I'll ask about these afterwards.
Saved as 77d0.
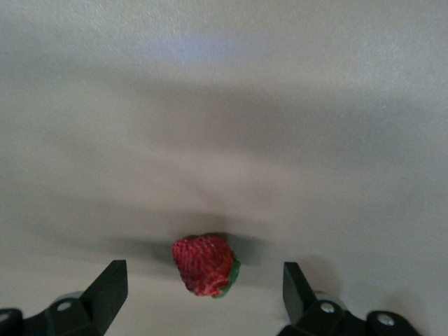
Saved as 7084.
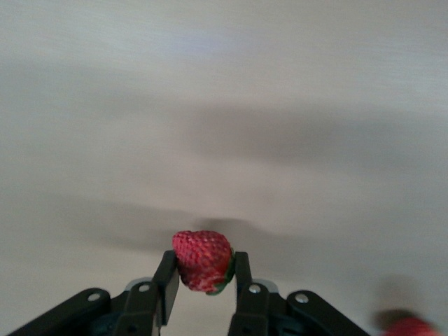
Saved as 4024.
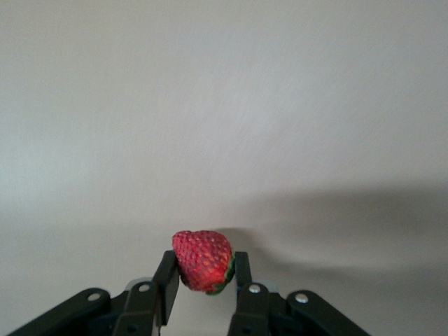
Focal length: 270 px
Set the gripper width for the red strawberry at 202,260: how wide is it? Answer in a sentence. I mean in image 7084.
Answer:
I'd put it at 30 mm.
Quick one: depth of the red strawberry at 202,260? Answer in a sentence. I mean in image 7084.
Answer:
The camera is 141 mm from the red strawberry at 202,260.
